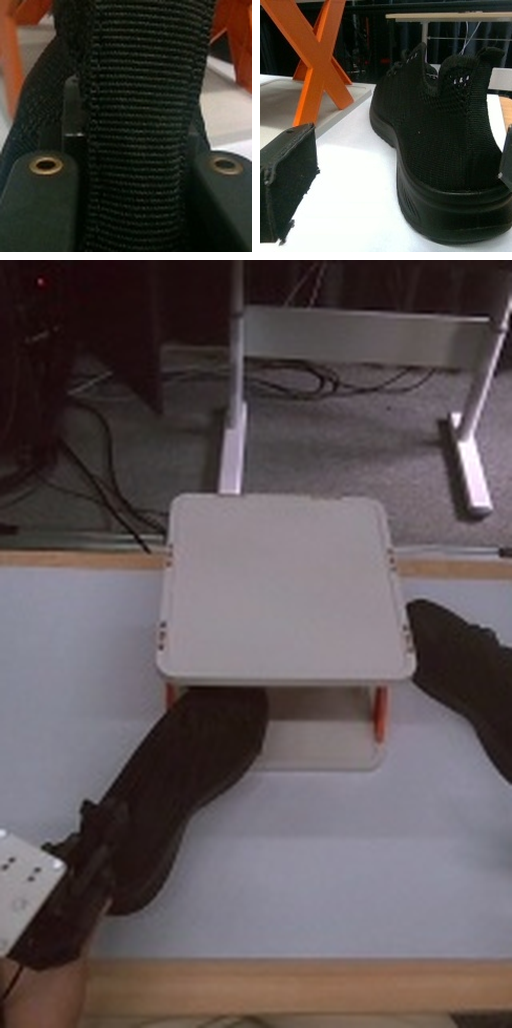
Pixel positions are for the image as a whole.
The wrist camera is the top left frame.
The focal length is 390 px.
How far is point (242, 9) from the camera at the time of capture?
0.393m

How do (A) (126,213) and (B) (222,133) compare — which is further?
(B) (222,133)

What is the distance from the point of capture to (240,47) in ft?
1.321

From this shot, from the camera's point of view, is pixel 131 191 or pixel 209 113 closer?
pixel 131 191

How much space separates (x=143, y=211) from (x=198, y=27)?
0.037 m

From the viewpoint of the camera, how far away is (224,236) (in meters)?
0.066

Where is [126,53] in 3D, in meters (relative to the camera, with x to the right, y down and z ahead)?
(0.000, -0.014, 0.075)

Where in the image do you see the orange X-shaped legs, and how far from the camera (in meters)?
(4, 9), 0.270 meters

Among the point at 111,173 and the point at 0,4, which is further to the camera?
the point at 0,4

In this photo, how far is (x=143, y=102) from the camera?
76mm

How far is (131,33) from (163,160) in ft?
0.082

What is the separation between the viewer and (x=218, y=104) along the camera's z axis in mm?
378

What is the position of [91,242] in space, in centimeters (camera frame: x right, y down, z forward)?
(-0.7, 2.2, 7.8)

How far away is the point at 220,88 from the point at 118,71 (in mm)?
345

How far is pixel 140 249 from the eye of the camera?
0.255ft

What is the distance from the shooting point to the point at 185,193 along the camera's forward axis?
8.2 cm

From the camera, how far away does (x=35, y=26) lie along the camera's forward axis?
46.4 centimetres
